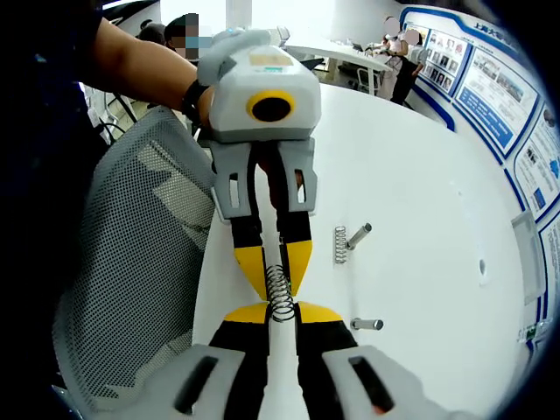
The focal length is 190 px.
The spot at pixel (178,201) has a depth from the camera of 230mm.
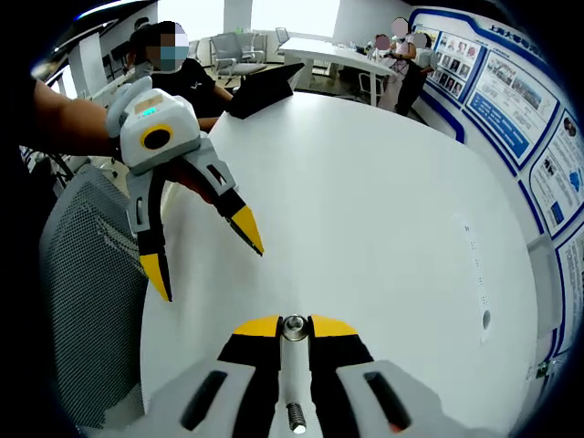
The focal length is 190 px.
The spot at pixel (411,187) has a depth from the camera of 341mm.
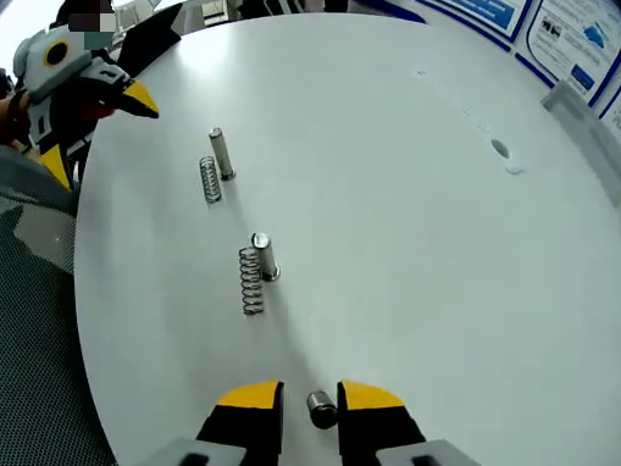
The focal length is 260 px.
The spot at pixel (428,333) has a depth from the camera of 180mm.
